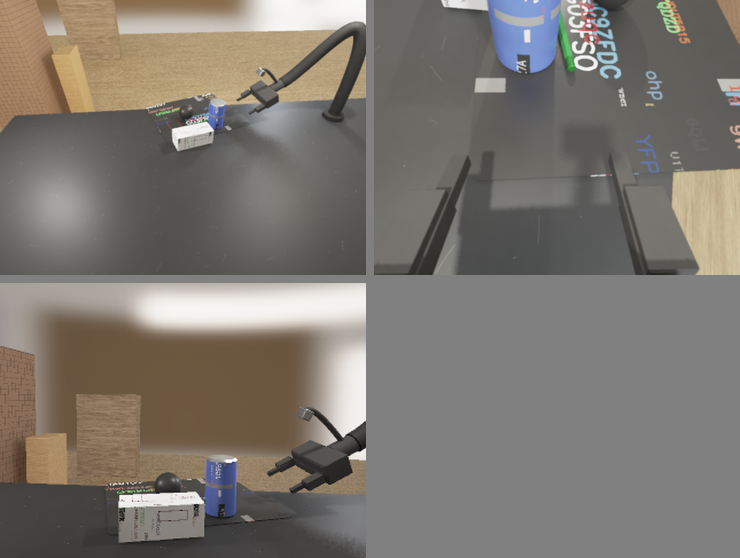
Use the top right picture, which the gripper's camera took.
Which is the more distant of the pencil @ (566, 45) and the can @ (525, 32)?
The pencil
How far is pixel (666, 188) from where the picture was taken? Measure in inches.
8.4 in
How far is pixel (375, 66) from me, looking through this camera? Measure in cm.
23.7 cm
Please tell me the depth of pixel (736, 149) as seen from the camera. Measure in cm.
23.4 cm
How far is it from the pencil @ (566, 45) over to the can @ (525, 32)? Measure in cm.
7.5 cm
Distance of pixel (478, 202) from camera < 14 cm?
No
